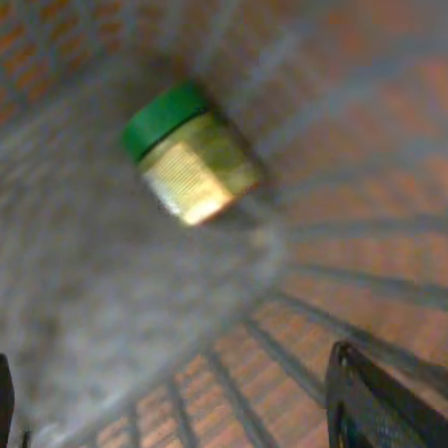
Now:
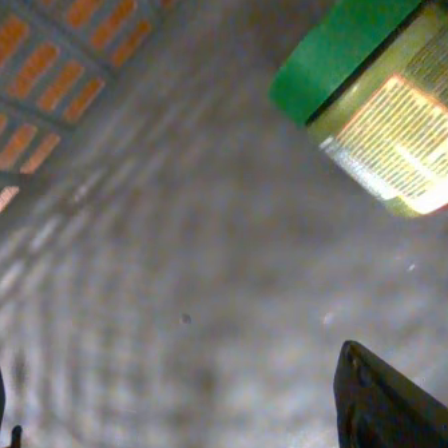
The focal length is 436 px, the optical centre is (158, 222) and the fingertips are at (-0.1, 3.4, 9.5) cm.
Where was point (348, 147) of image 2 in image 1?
[157, 179]
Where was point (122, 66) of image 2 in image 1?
[33, 101]
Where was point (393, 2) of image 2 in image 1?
[188, 102]
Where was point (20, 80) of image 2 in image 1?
out of view
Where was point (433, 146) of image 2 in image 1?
[196, 185]
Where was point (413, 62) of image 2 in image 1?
[191, 138]
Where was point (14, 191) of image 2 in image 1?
out of view
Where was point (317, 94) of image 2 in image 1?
[144, 143]
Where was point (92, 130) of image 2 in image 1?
[4, 138]
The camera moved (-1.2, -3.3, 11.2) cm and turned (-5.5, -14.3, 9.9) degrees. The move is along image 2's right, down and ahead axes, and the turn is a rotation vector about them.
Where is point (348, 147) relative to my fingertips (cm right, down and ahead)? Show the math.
Same point in image 1: (157, 179)
Lens distortion: small
With the camera's turn undone = (157, 179) rotated by (5.5, 14.3, -9.9) degrees = (257, 125)
Disparity in x = 257 - 348 = -91 px
Pixels from centre = 257 - 158 = 99 px
Depth = (focal length * move right - pixels from centre * move ahead) / disparity = (436 * (-1.2) - 99 * 11.2) / (-91) = (-523.2 - 1108.8) / (-91) = -1632 / (-91) = 17.9 cm
Right of the camera = (x - centre x) * depth / focal length = (348 - 158) * 17.9 / 436 = 7.8 cm
Down from the camera = (y - centre y) * depth / focal length = (147 - 222) * 17.9 / 436 = -3.1 cm
From the fingertips = (right, down, depth) - fingertips = (7.8, -3.1, 17.9) - (-0.1, 3.4, 9.5) = (7.9, -6.5, 8.4) cm
Between the fingers? no
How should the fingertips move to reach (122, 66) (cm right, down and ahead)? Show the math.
Same point in image 1: (33, 101)
Lens distortion: small
With the camera's turn undone = (33, 101) rotated by (5.5, 14.3, -9.9) degrees = (121, 75)
Disparity in y = 75 - 66 = 9 px, too small to triangulate
Depth by eye: about 21.9 cm
Right of the camera = (x - centre x) * depth / focal length = (122 - 158) * 21.9 / 436 = -1.8 cm
Down from the camera = (y - centre y) * depth / focal length = (66 - 222) * 21.9 / 436 = -7.8 cm
From the fingertips = (right, down, depth) - fingertips = (-1.8, -7.8, 21.9) - (-0.1, 3.4, 9.5) = (-1.7, -11.2, 12.4) cm
Between the fingers? no
